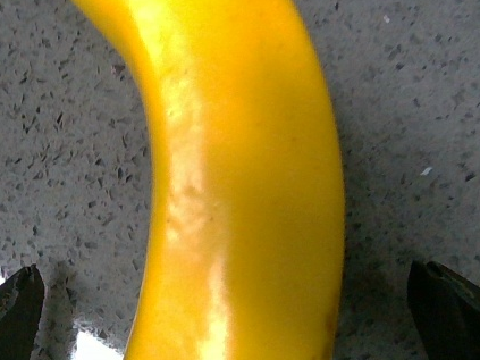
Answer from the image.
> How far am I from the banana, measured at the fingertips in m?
0.029m
